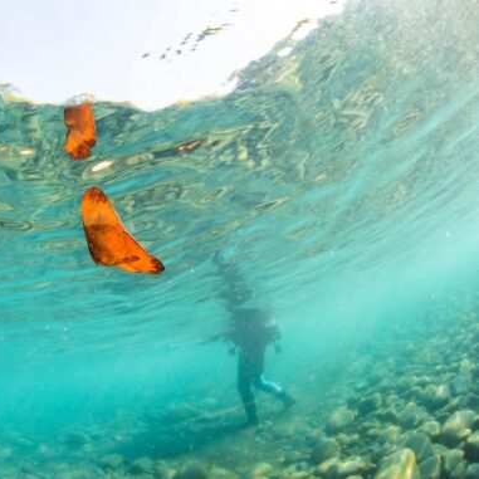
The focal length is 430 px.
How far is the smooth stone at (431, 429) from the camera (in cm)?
660.4
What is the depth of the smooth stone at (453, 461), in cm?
544.5
